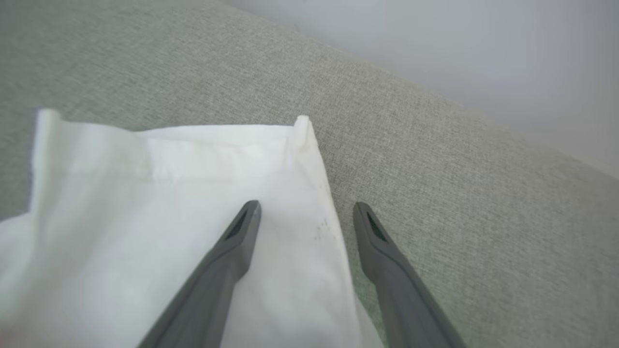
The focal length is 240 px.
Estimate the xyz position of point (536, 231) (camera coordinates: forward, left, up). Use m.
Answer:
(0.111, -0.109, -0.019)

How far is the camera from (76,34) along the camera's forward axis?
0.143 meters

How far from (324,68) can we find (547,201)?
0.139m

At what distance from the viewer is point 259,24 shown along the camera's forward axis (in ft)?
0.505

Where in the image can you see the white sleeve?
(169, 193)

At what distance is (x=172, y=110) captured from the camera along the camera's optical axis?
0.122 metres

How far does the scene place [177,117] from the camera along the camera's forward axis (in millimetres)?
120

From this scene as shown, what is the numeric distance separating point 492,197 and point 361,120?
7.5 cm

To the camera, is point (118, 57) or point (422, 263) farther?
point (118, 57)

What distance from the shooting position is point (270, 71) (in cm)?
13.7

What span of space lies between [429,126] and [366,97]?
38 mm

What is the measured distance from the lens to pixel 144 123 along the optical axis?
0.387ft

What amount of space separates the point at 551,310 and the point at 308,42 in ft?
0.617

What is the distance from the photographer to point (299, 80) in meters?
0.135

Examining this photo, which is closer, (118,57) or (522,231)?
(522,231)

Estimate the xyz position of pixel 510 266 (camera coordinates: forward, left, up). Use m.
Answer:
(0.104, -0.090, -0.033)

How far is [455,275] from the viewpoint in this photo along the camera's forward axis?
101 mm
